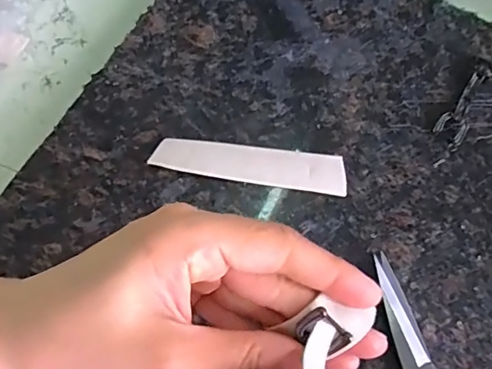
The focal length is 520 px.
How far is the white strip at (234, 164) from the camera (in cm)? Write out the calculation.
Opposite edges: (149, 156), (347, 179)
Physical size: about 12.8 cm
Size in the image = sqrt((347 - 149)^2 + (179 - 156)^2) = 199 px
Distance from the camera = focal length * physical size / size in the image = 520 * 12.8 / 199 = 33.4 cm
